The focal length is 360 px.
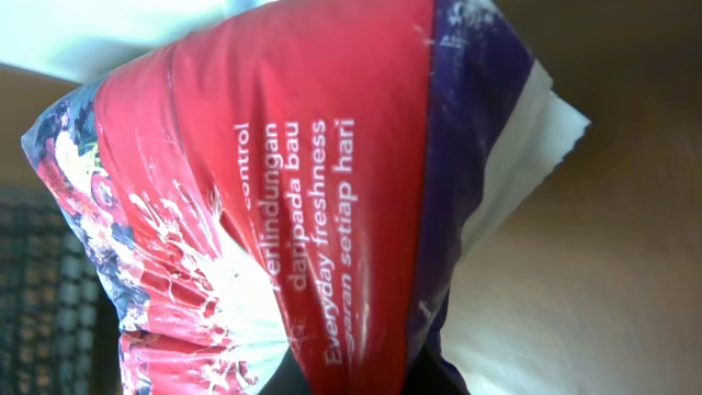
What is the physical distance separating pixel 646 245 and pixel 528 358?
0.083m

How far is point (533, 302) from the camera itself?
0.635 ft

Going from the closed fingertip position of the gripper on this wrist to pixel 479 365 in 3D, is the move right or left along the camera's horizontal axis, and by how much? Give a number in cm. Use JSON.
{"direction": "right", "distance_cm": 7.8}

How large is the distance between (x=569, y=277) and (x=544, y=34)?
13.3 centimetres

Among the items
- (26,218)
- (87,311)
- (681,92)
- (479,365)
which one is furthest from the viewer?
(87,311)

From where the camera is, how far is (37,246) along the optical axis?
0.441 meters

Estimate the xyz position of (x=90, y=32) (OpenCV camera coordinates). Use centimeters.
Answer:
(-30.8, -19.6, 42.1)

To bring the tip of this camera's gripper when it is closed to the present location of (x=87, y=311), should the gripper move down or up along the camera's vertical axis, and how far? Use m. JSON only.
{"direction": "down", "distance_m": 0.128}

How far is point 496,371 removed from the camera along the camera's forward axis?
203 mm

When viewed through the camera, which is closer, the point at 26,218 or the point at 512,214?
the point at 512,214

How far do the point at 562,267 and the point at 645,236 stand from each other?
3.9 cm

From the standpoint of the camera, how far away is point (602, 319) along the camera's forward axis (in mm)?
174

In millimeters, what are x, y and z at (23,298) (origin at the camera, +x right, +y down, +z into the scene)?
(-402, 128, 438)

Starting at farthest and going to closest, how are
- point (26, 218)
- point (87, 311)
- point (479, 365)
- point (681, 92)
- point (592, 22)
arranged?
point (87, 311) → point (26, 218) → point (479, 365) → point (592, 22) → point (681, 92)

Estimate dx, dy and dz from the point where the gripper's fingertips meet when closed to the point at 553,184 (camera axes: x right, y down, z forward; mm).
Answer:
(111, -41, 95)

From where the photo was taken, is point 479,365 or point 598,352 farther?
point 479,365

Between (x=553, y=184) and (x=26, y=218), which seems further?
(x=26, y=218)

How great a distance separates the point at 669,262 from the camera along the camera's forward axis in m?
0.160

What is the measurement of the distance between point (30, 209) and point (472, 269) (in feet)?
1.785

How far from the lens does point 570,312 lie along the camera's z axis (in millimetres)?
182

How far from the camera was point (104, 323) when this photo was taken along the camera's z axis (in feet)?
1.712

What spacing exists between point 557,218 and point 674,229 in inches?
1.82

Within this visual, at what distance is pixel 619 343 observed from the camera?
0.169 m

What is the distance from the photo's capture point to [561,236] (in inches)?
7.37

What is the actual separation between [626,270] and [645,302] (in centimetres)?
1.5

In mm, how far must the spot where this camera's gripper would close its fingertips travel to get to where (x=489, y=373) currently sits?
154

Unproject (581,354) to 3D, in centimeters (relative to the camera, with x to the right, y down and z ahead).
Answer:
(11.8, 8.0, 17.8)
